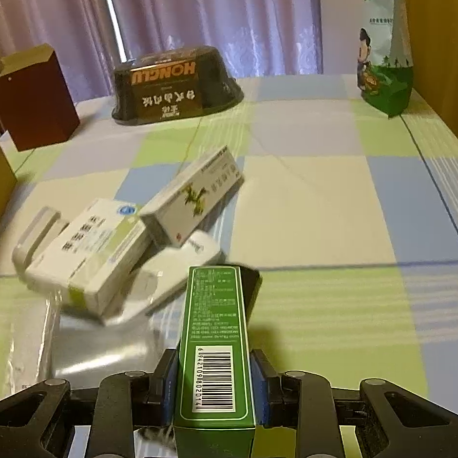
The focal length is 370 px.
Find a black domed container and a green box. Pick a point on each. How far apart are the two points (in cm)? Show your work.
Black domed container: at (186, 82), depth ≈ 48.3 cm
Green box: at (214, 420), depth ≈ 11.0 cm
Gap across the image ≈ 32.7 cm
Depth gap = 48.3 − 11.0 = 37.3 cm
Distance = √(gap across the image² + depth gap²) = √(32.7² + 37.3²) = 49.6 cm
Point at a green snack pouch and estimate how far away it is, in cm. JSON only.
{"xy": [384, 68], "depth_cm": 39.9}
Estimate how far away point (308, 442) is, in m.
0.065
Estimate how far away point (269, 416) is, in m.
0.095
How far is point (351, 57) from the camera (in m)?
0.841
